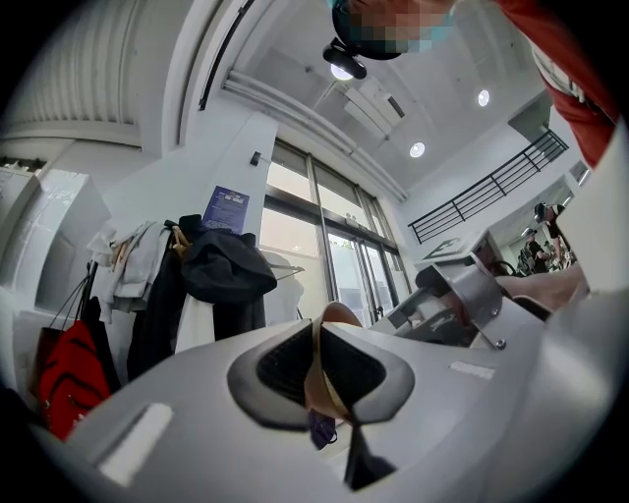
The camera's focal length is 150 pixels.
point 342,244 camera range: 2.39 metres
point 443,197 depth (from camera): 3.84 metres
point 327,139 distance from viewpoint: 3.10 metres
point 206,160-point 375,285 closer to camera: point 206,160
